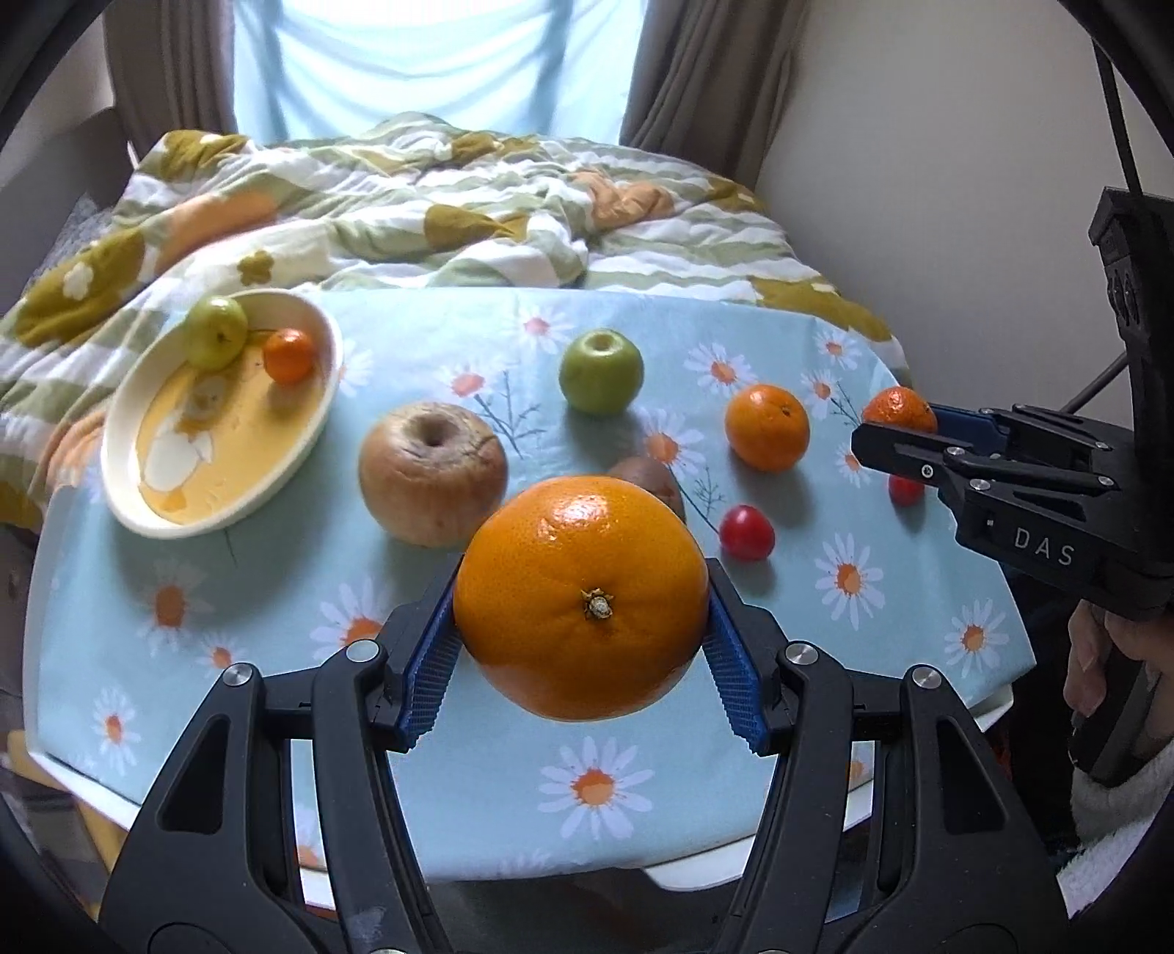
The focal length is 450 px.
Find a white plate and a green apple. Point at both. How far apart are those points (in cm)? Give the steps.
White plate: pixel (275, 310), depth ≈ 26.7 cm
Green apple: pixel (601, 372), depth ≈ 25.8 cm
Gap in the image plane ≈ 24.5 cm
Depth gap = 26.7 - 25.8 = 0.9 cm
Straight-line distance = sqrt(gap in the image plane^2 + depth gap^2) = sqrt(24.5^2 + 0.9^2) = 24.5 cm
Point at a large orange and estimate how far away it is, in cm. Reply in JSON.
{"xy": [580, 594], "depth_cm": 7.9}
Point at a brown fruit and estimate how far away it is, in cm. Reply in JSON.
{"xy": [434, 472], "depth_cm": 18.2}
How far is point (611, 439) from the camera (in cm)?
28.4
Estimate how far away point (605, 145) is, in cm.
107.3
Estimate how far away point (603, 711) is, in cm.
8.1
